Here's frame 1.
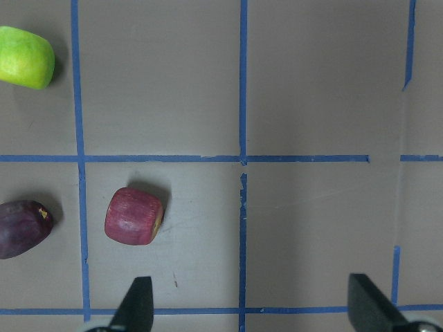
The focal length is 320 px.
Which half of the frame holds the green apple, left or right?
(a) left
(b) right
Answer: a
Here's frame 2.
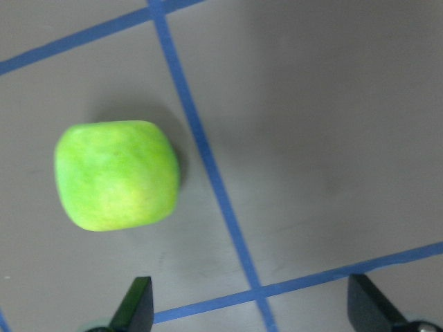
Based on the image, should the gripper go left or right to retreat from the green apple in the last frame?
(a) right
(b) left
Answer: a
